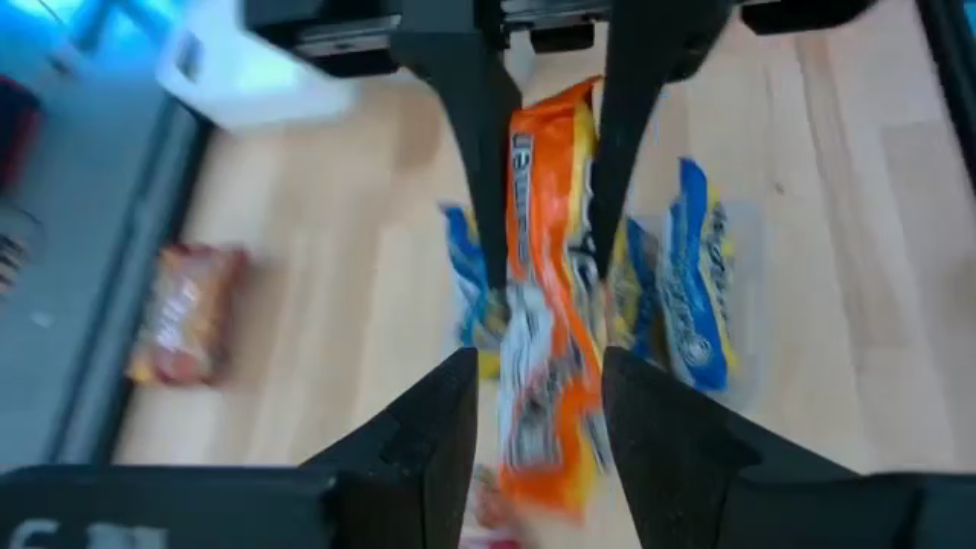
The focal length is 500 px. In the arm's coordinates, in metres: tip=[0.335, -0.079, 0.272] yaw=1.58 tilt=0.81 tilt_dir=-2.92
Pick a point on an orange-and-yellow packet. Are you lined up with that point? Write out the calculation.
Orange-and-yellow packet: pixel (554, 342)
Going straight down, the gripper lands at: (556, 397)
Error right in the picture ≈ 0.001 m
Error up in the picture ≈ 0.015 m
Picture right, in the arm's axes = (cos(yaw), sin(yaw)) = (cos(1.58), sin(1.58)) = (-0.009, 1.000)
Picture up, in the arm's axes = (-sin(yaw), cos(yaw)) = (-1.000, -0.009)
Move = error right × picture right + error up × picture up = 0.001 × (-0.009, 1.000) + 0.015 × (-1.000, -0.009) = (-0.015, 0.001) m
New position = tip + move = (0.335, -0.079) + (-0.015, 0.001) = (0.320, -0.078) m
Length of the move = √((-0.015)² + 0.001²) = 0.015 m
Lined up (within 0.02 m)? 0.015 < 0.02, so yes
